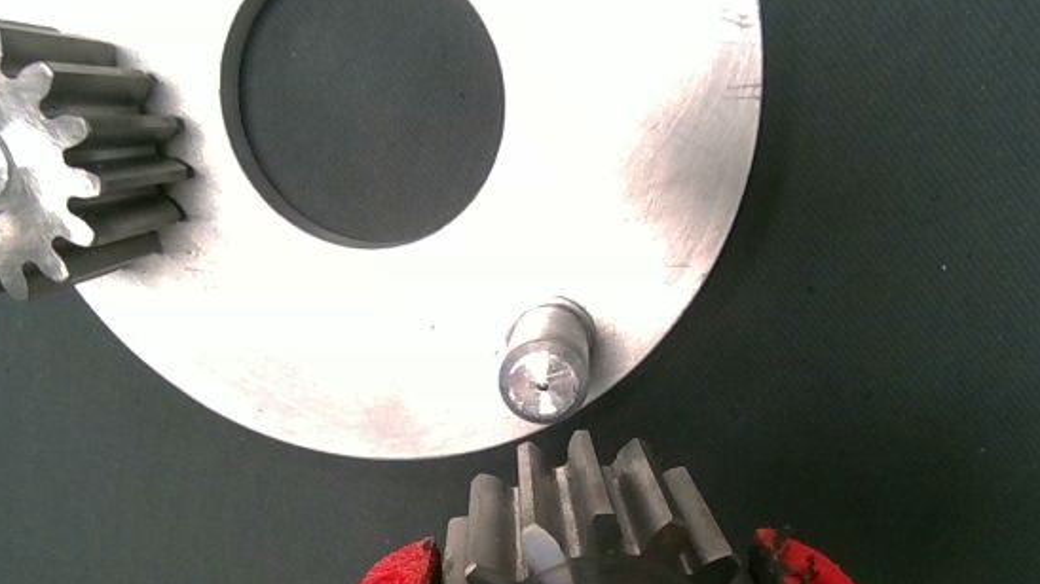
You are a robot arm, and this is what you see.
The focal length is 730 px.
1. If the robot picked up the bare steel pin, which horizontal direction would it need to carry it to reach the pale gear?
left
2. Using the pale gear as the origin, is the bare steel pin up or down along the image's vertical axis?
down
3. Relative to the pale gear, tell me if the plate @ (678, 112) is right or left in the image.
right
